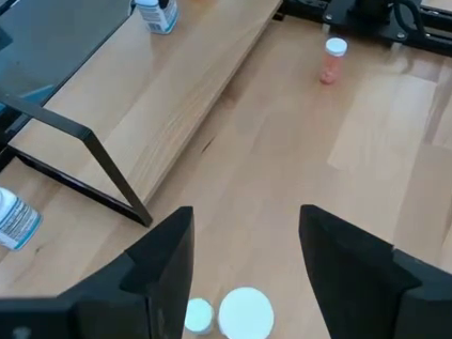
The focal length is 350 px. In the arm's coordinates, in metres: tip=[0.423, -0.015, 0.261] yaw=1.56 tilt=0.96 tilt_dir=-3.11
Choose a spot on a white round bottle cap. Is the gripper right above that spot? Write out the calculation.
White round bottle cap: at (246, 311)
Spot straight below the gripper: (246, 329)
Offset right in the image ~ 0.001 m
Offset up in the image ~ 0.014 m
Image right, in the arm's axes = (cos(yaw), sin(yaw)) = (cos(1.56), sin(1.56)) = (0.011, 1.000)
Image up, in the arm's axes = (-sin(yaw), cos(yaw)) = (-1.000, 0.011)
Move = offset right * image right + offset up * image up = 0.001 * (0.011, 1.000) + 0.014 * (-1.000, 0.011) = (-0.014, 0.001) m
Target = tip + move = (0.423, -0.015) + (-0.014, 0.001) = (0.409, -0.014) m
Length of the move = sqrt((-0.014)**2 + 0.001**2) = 0.014 m
Lined up (within 0.02 m)? 0.014 < 0.02, so yes
